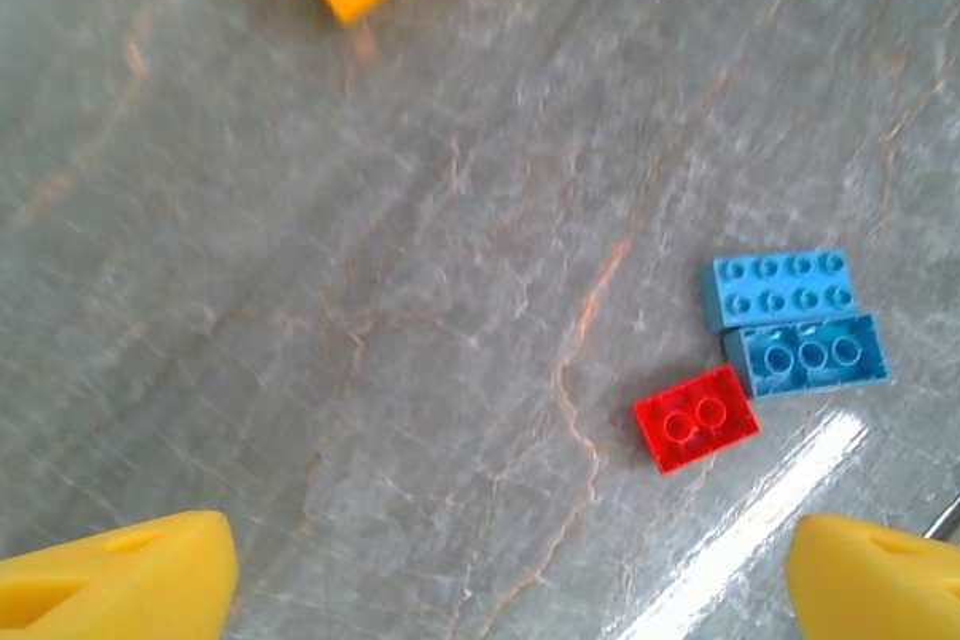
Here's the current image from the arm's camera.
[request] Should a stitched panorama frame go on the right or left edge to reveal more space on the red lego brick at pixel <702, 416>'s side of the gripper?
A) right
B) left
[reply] A) right
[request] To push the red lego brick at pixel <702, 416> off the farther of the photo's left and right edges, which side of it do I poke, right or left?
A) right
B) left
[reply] A) right
